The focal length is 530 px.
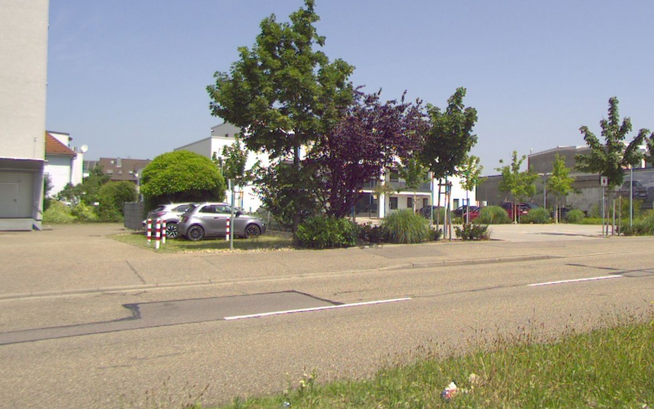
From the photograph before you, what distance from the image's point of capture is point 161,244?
1696cm

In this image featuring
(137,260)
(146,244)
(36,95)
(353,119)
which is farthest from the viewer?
(36,95)

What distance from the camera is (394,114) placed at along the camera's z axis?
1480 cm

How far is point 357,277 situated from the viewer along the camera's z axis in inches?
429

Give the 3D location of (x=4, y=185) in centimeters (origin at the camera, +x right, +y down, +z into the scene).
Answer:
(-1768, -101, 3049)

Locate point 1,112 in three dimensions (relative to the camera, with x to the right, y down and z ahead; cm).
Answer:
(-1759, -485, 3001)

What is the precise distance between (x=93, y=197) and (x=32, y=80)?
2443 cm

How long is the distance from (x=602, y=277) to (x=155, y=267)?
9.40 meters

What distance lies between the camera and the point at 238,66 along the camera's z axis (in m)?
14.9

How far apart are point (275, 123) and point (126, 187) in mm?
43623

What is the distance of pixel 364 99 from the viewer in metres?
14.7

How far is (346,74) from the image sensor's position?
16.3 meters

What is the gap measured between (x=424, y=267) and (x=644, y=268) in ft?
17.3

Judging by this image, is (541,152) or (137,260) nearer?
(137,260)

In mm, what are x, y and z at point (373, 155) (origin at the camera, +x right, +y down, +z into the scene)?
(1350, -1364, 15206)

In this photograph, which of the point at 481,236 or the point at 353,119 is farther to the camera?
the point at 481,236

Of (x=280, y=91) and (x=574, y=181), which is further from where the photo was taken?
(x=574, y=181)

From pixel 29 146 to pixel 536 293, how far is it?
30.0 metres

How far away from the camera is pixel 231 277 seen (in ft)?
35.9

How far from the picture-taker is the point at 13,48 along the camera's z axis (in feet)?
99.0

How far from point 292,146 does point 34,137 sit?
21.4m

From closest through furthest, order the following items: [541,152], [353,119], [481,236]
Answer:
[353,119]
[481,236]
[541,152]

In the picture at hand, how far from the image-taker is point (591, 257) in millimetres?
14791
